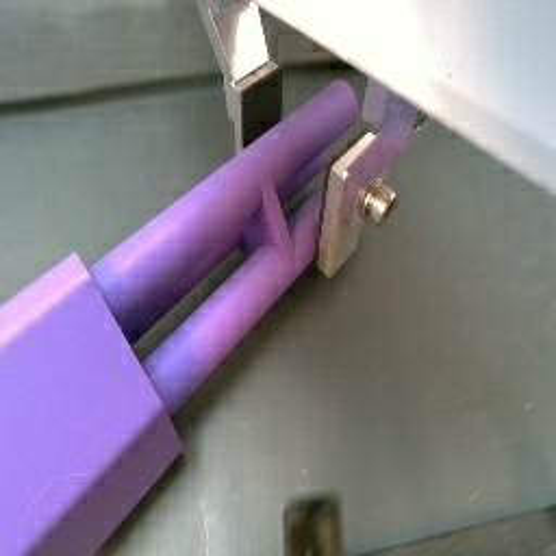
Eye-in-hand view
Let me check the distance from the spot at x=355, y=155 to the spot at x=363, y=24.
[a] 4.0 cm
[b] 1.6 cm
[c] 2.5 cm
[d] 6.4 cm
[a] 4.0 cm
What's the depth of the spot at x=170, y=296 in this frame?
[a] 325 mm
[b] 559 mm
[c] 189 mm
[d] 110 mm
[d] 110 mm
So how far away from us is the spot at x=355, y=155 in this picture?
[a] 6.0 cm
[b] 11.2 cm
[b] 11.2 cm
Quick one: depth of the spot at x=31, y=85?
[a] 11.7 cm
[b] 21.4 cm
[b] 21.4 cm
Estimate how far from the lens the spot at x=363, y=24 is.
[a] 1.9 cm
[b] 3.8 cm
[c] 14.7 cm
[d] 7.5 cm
[d] 7.5 cm
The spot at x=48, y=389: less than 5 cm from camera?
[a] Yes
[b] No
[b] No
